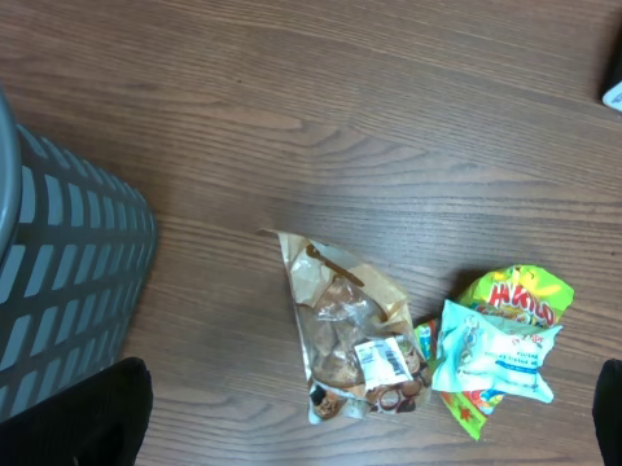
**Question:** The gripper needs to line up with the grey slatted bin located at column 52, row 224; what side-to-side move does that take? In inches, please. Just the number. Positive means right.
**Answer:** -6.2

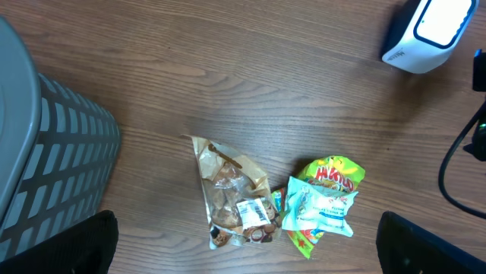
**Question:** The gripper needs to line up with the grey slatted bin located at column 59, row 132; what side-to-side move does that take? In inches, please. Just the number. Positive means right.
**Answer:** -6.2

